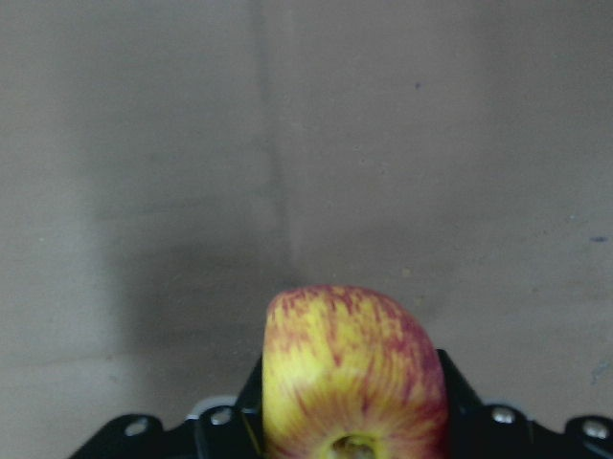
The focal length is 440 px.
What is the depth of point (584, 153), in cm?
16.8
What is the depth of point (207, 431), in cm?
10.5
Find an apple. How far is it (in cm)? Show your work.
Position in the image: (354, 382)
Endpoints: (262, 371), (442, 371)
Size in the image = 442 - 262 = 180 px
Actual size ~ 5.0 cm
Depth = focal length * actual size / size in the image = 440 * 5.0 / 180 = 12.2 cm
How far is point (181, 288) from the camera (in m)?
0.18
